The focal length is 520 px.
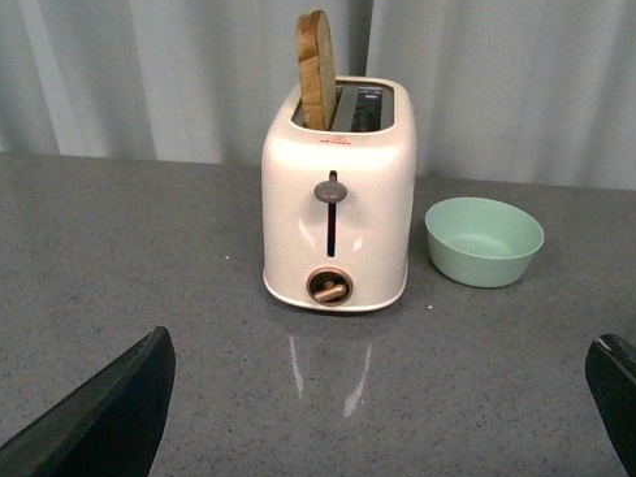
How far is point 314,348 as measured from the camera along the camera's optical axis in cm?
44.0

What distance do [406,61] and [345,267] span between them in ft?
1.14

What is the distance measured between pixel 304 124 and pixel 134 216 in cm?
28.7

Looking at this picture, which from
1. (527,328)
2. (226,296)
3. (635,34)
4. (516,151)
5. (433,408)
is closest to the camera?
(433,408)

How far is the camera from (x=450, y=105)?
2.276 feet

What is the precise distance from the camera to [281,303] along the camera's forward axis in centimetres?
49.1

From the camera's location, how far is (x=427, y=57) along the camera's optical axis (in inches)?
26.01

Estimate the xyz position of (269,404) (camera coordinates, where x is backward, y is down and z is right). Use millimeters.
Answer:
(-389, 125, -36)

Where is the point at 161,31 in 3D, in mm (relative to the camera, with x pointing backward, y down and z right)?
(-661, -262, -198)

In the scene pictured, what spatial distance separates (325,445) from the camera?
35.8 cm

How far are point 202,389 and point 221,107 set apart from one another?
44.5 centimetres

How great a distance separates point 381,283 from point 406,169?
102 mm

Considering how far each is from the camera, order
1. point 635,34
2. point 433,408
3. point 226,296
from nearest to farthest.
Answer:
point 433,408, point 226,296, point 635,34

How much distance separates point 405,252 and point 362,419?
0.15 metres

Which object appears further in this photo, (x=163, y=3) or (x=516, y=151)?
(x=516, y=151)

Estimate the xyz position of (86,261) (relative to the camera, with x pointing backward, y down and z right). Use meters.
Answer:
(-0.552, 0.025, -0.244)

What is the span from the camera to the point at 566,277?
1.745ft

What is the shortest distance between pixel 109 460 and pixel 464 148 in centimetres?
70.7

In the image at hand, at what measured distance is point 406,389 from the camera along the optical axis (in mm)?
402

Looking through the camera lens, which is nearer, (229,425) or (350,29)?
(229,425)

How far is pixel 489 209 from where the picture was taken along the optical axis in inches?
22.90

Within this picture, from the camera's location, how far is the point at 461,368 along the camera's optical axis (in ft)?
1.38
